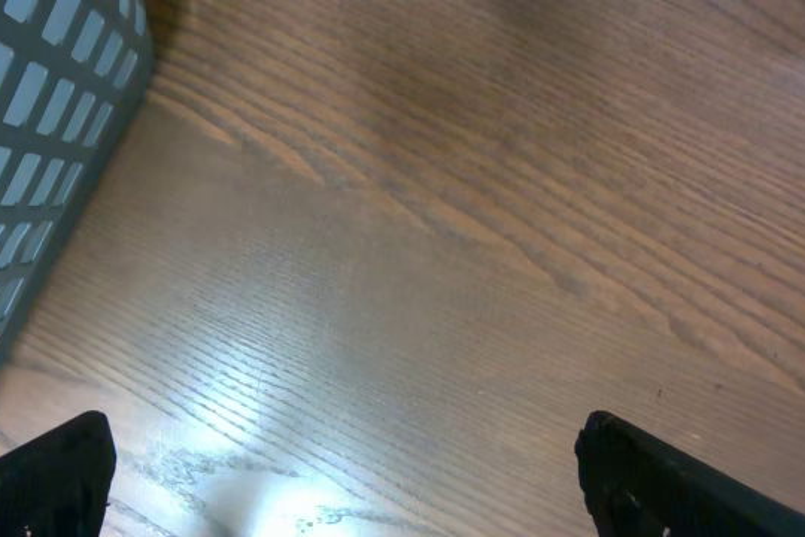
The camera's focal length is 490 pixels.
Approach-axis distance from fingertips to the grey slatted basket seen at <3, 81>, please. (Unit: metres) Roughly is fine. 0.12 metres.
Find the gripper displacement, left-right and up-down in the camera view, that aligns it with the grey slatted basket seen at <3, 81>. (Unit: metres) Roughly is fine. 0.12 metres left / 0.06 metres up.
